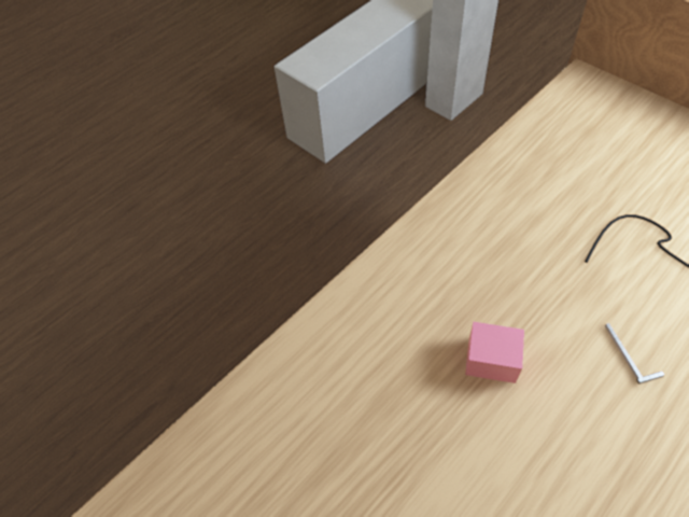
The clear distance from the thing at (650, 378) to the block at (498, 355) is 0.113 m.
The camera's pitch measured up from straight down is 35 deg.
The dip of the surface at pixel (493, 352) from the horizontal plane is 0 deg.
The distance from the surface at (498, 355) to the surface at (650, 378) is 0.185 m.
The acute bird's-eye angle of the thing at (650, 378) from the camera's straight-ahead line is 11 deg.
